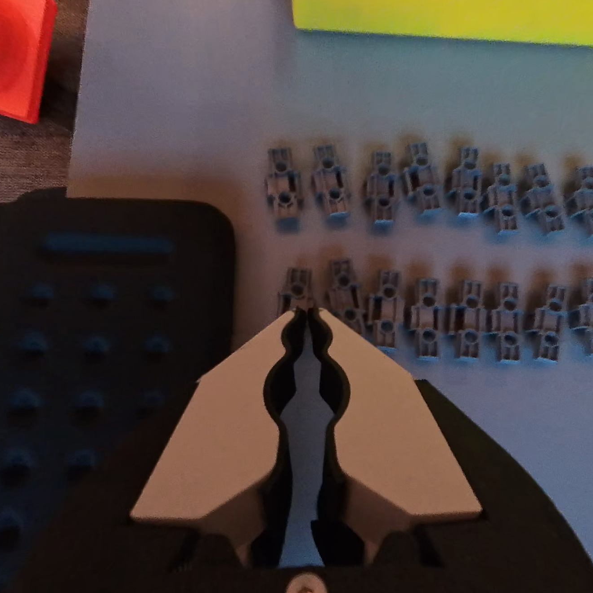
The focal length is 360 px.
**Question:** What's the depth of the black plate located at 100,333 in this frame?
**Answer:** I'd estimate 14.7 cm.

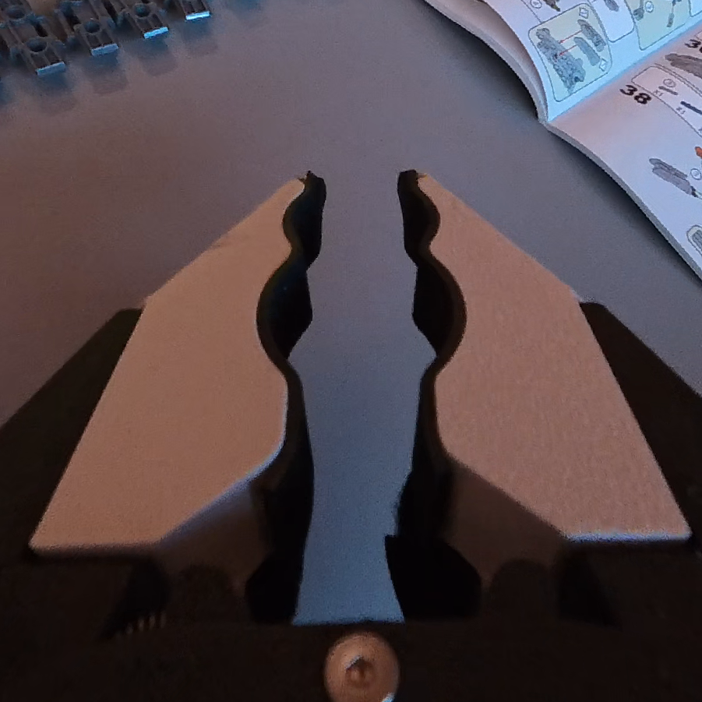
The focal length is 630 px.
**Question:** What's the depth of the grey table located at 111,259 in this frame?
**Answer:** I'd estimate 19.1 cm.

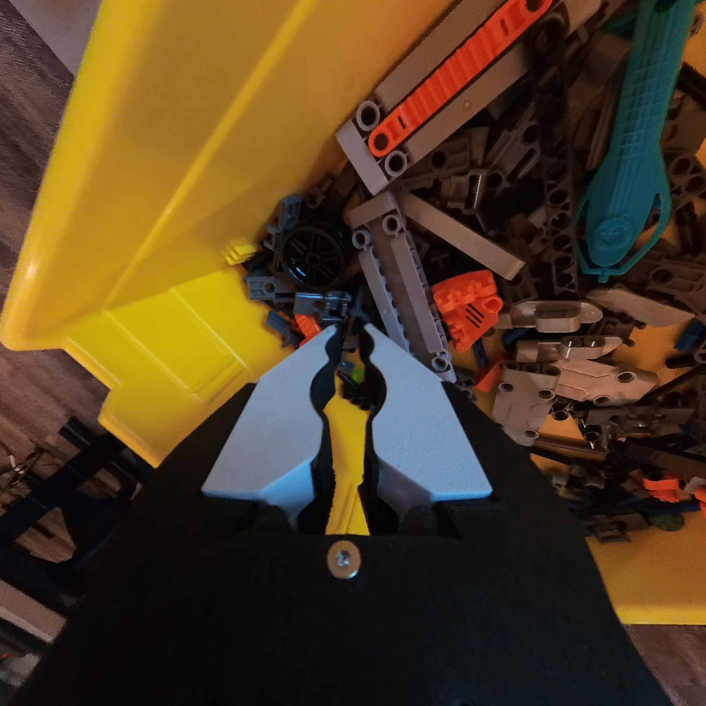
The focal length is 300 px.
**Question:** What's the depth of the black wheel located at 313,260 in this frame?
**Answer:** I'd estimate 13.6 cm.

